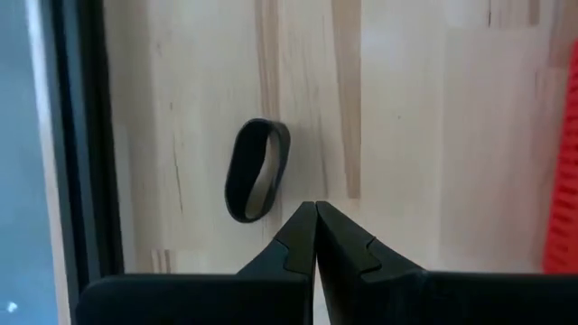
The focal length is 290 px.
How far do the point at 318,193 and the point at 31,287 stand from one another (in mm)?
174

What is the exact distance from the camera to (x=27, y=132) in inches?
6.19

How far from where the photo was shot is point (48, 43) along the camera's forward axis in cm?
14.1

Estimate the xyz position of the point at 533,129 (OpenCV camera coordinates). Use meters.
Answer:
(0.126, -0.018, 0.151)

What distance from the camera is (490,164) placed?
6.06 inches

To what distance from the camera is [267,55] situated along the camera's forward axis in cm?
15.5

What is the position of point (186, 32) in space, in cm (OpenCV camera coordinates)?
(-5.6, -7.1, 15.6)

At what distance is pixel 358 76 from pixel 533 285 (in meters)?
0.133

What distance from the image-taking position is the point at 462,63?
15.0 centimetres

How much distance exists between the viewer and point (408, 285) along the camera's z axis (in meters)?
0.041

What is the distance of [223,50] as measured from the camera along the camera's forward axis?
0.156 meters

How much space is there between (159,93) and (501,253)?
0.207 metres

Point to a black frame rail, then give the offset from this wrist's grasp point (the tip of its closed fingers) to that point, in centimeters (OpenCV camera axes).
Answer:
[82,135], offset (-11.6, -3.4, 3.7)

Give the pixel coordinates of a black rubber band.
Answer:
(257, 170)

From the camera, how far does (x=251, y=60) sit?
0.156 meters

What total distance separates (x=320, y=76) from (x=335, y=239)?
10.4 centimetres
